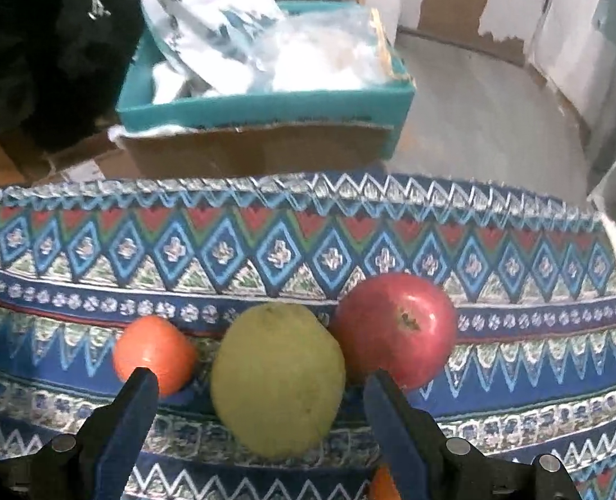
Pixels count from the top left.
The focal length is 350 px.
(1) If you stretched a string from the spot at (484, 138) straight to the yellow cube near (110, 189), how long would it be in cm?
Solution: Not visible.
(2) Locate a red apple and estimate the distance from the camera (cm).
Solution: (399, 328), 16.1 centimetres
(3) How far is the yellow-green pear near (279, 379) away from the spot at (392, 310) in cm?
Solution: 6.4
